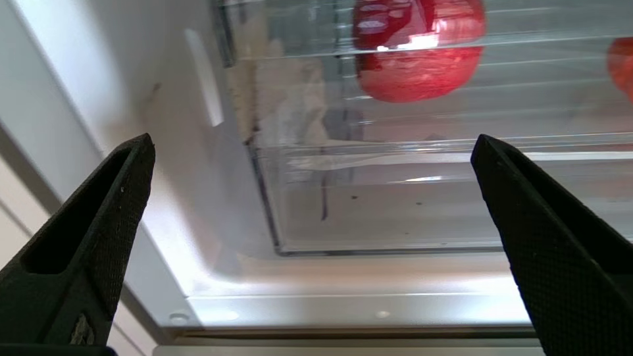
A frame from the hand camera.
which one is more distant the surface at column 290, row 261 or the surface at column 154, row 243 The surface at column 290, row 261
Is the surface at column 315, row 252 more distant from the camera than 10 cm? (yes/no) Yes
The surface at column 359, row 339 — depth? 23.4 cm
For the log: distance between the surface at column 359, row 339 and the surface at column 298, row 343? 3.3 cm
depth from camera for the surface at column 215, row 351 22.9 cm
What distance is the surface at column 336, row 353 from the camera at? 23.0 cm
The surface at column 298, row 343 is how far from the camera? 23.2 cm
